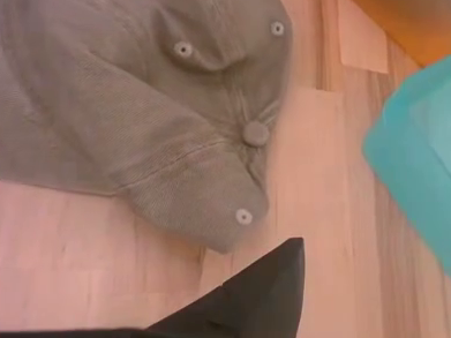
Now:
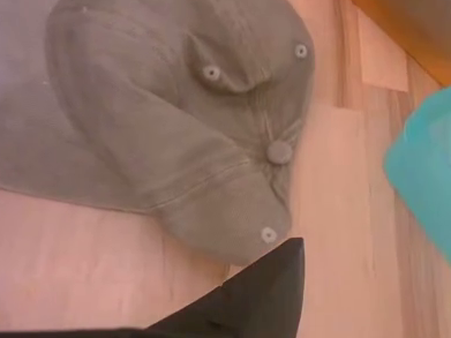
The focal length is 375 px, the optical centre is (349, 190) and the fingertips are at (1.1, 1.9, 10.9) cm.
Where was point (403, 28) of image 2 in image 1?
[383, 8]
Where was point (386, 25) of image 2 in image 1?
[366, 5]
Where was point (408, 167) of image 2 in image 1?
[388, 149]
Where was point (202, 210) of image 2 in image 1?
[174, 191]
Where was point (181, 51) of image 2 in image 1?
[150, 25]
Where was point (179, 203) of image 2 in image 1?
[149, 183]
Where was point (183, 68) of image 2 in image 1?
[153, 43]
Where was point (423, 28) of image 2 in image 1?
[404, 8]
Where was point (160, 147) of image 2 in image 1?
[128, 124]
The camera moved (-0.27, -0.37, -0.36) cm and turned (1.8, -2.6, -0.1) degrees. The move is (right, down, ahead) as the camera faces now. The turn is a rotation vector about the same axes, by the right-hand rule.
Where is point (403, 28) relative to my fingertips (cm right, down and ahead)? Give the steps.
Match in image 1: (383, 8)
Lens distortion: small
Without the rotation = (383, 8) rotated by (-1.8, 2.6, 0.1) degrees = (400, 22)
Parallax in y = 22 - 28 = -6 px, too small to triangulate
Depth by eye ~ 30.1 cm
Right of the camera = (x - centre x) * depth / focal length = (403 - 349) * 30.1 / 375 = 4.3 cm
Down from the camera = (y - centre y) * depth / focal length = (28 - 190) * 30.1 / 375 = -13.0 cm
From the fingertips = (right, down, depth) - fingertips = (4.3, -13.0, 30.1) - (1.1, 1.9, 10.9) = (3.2, -14.9, 19.2) cm
Between the fingers? no
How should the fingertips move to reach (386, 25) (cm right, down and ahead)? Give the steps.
Match in image 1: (366, 5)
Lens distortion: small
Without the rotation = (366, 5) rotated by (-1.8, 2.6, 0.1) degrees = (383, 19)
Parallax in y = 19 - 25 = -6 px, too small to triangulate
Depth by eye ~ 30.9 cm
Right of the camera = (x - centre x) * depth / focal length = (386 - 349) * 30.9 / 375 = 3.0 cm
Down from the camera = (y - centre y) * depth / focal length = (25 - 190) * 30.9 / 375 = -13.6 cm
From the fingertips = (right, down, depth) - fingertips = (3.0, -13.6, 30.9) - (1.1, 1.9, 10.9) = (1.9, -15.5, 20.0) cm
Between the fingers? no
